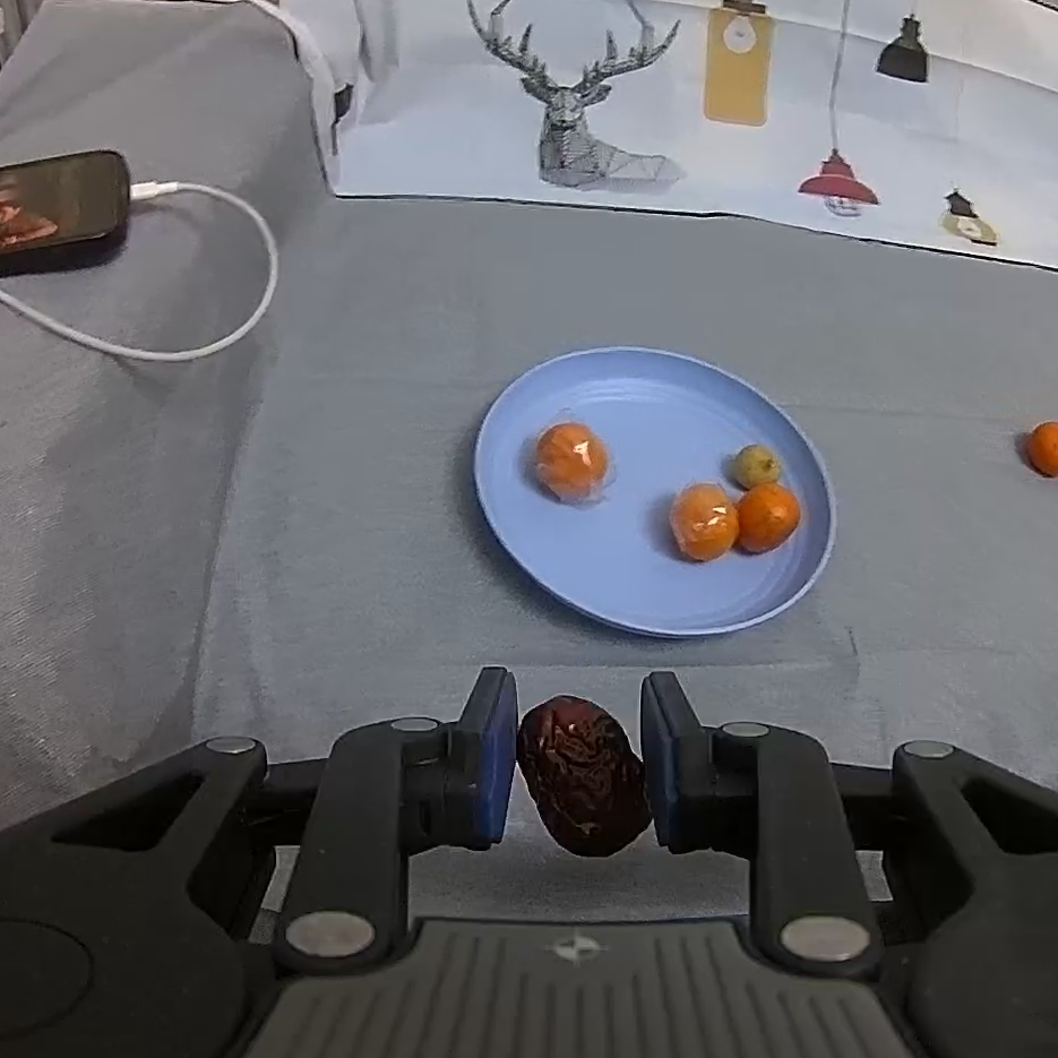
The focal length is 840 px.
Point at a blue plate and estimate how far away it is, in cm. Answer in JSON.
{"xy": [673, 418], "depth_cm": 50.0}
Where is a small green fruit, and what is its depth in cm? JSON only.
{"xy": [755, 463], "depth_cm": 46.7}
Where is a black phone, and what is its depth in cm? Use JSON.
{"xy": [44, 213], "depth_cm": 29.6}
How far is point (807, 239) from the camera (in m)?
0.661
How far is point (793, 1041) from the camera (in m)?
0.048
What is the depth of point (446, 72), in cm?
65.1
